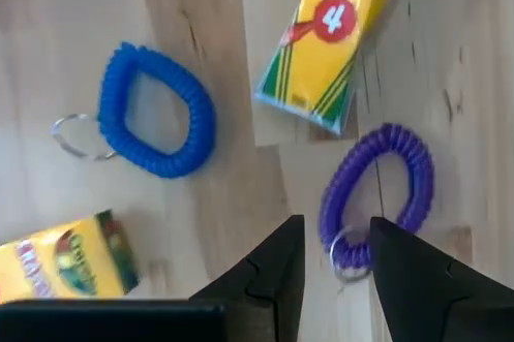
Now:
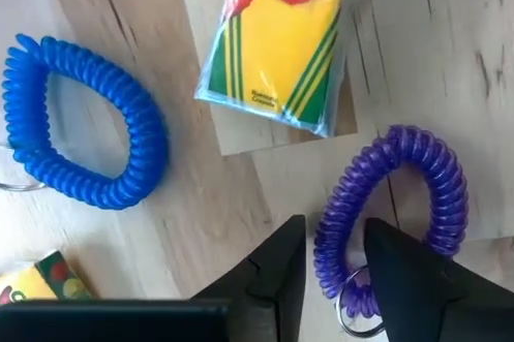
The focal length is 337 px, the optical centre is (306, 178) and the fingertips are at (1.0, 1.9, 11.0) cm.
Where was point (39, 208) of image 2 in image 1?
[102, 174]
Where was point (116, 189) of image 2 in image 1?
[172, 161]
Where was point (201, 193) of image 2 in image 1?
[234, 173]
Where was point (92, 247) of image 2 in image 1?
[136, 210]
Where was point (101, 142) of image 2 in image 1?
[163, 126]
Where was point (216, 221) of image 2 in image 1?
[243, 196]
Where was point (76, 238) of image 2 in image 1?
[125, 201]
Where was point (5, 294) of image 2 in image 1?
[65, 238]
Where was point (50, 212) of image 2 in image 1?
[110, 178]
